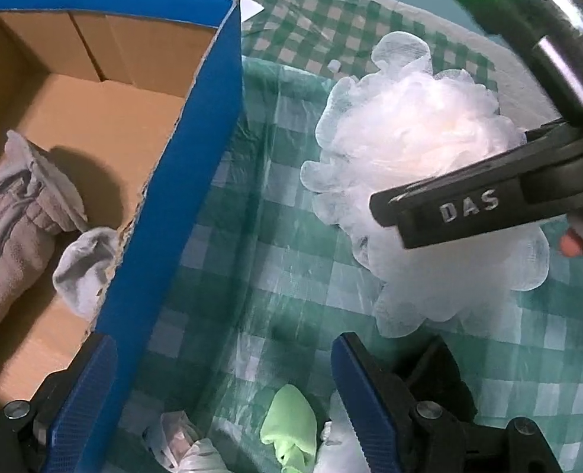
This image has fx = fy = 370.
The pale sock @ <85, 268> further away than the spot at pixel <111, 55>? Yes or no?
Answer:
No
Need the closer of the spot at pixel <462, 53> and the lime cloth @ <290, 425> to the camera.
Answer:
lime cloth @ <290, 425>
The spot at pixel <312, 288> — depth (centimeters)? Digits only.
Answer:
23.9
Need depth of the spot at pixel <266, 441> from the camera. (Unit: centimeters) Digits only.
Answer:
19.0
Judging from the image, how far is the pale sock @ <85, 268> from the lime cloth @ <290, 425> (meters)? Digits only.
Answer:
0.150
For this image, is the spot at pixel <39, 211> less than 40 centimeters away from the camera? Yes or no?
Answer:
Yes
